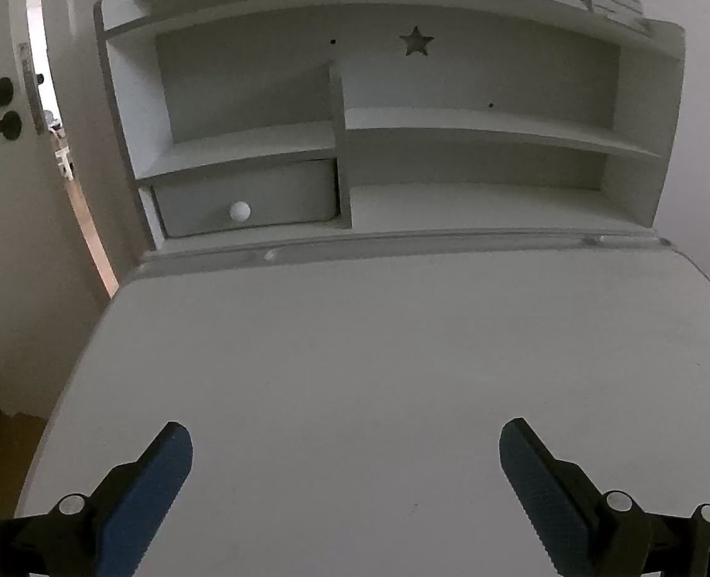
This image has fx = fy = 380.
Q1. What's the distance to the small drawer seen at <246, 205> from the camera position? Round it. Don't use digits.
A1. Forty-three centimetres.

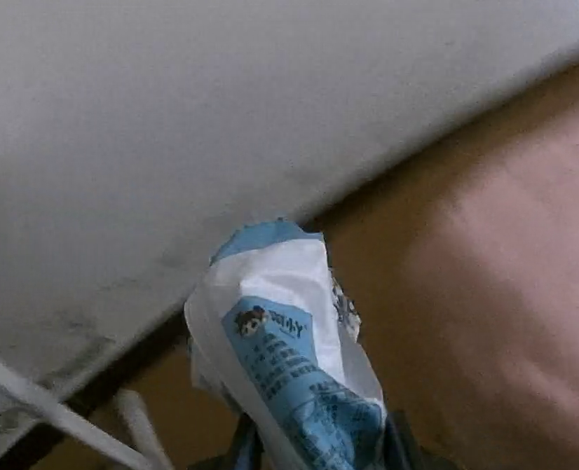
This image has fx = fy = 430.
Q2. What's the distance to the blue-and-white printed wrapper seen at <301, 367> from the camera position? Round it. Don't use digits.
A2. Ten centimetres.

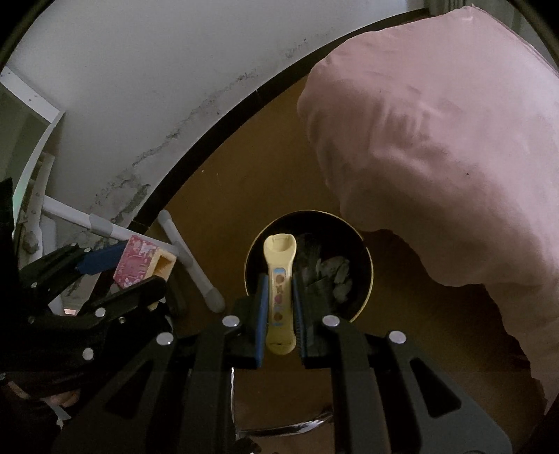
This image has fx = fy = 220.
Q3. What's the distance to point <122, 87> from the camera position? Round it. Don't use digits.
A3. Forty-two centimetres.

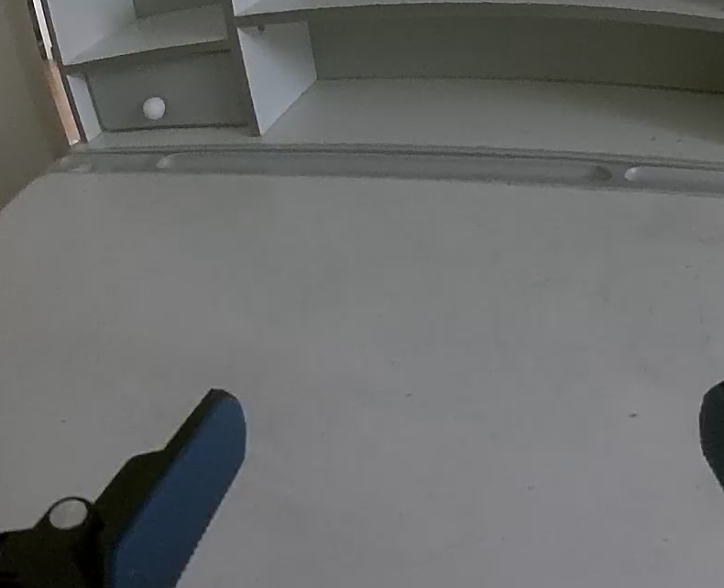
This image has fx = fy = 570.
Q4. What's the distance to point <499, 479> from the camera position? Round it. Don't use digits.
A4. Twenty-three centimetres.

